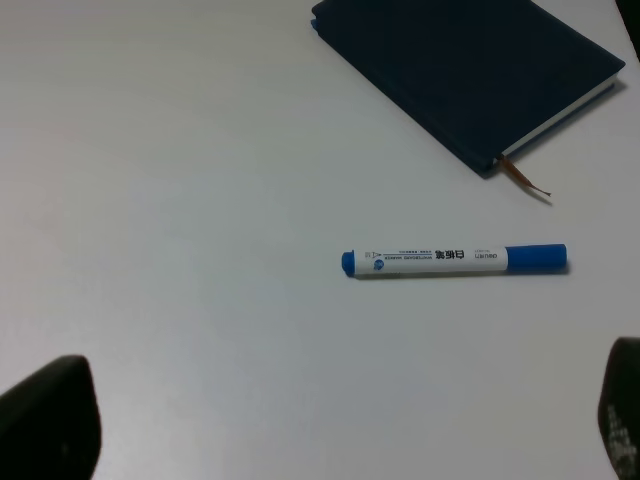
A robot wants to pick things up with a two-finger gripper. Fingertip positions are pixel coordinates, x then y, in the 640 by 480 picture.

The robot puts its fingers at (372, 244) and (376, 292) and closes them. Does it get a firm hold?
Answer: No

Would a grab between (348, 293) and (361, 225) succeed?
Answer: No

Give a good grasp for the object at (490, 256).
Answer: [[446, 242], [455, 290]]

